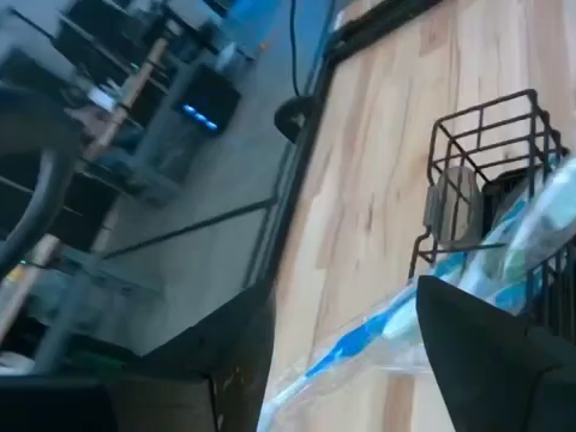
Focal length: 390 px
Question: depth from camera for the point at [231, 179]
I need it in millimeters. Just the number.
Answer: 3172

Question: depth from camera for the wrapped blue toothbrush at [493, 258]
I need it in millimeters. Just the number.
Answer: 208

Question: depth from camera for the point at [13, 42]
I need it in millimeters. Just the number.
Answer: 3490

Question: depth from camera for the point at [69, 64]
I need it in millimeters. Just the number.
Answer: 3694

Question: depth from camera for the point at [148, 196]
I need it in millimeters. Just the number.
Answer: 4096

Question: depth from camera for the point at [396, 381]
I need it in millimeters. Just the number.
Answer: 325

